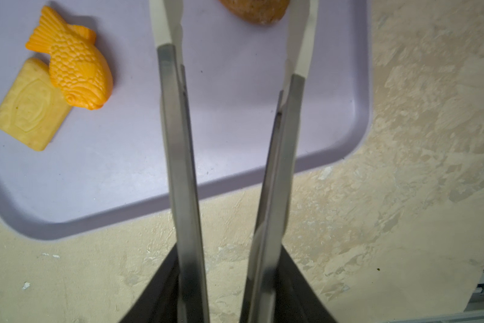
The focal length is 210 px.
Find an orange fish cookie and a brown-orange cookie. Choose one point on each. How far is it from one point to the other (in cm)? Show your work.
Orange fish cookie: pixel (81, 74), depth ≈ 13.5 cm
Brown-orange cookie: pixel (262, 11), depth ≈ 13.4 cm
Gap across the image ≈ 12.6 cm
Depth gap = 13.5 − 13.4 = 0.1 cm
Distance = √(gap across the image² + depth gap²) = √(12.6² + 0.1²) = 12.6 cm
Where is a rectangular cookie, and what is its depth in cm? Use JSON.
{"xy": [34, 108], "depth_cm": 14.9}
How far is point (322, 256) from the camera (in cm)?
22.3
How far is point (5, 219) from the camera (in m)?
0.173
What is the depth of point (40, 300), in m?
0.219
